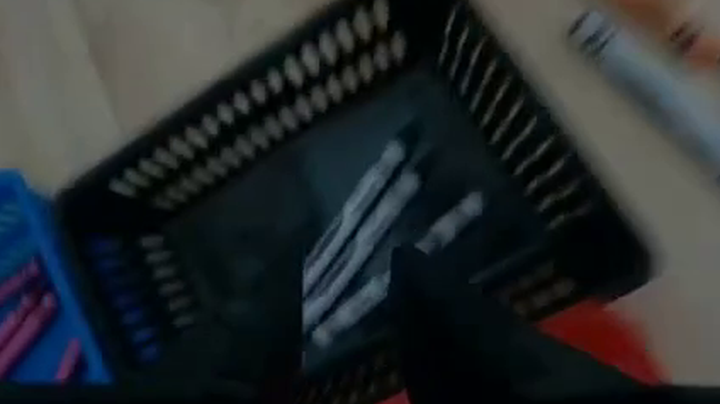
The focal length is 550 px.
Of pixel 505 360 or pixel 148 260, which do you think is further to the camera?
pixel 148 260

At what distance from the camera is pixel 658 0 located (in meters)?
0.19

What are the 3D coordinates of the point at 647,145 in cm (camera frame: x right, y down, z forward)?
(9.6, -2.0, 19.7)

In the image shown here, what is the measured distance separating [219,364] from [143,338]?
0.14m

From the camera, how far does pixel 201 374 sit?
0.06m

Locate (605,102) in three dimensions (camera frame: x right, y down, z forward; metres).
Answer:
(0.084, -0.035, 0.200)

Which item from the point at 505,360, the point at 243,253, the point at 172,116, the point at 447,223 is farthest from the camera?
the point at 243,253

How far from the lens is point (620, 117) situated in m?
0.20

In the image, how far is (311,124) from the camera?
0.22 m

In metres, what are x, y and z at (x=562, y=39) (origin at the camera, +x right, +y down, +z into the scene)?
(0.072, -0.059, 0.205)

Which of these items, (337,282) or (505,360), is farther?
(337,282)

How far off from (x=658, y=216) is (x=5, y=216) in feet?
0.77

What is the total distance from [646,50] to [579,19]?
24mm

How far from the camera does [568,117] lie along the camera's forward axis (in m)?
0.20

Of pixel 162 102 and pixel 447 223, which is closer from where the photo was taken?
pixel 447 223

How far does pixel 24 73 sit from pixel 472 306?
263 millimetres

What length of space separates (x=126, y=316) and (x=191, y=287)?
3.8 cm

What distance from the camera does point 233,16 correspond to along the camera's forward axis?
23.2 cm

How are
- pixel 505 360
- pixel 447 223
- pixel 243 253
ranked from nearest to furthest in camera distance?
pixel 505 360 → pixel 447 223 → pixel 243 253

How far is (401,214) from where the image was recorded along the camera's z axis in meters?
0.21

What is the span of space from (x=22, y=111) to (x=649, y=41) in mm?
270

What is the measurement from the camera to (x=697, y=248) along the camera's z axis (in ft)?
0.63

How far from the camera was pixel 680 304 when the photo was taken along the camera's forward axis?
19.2 cm
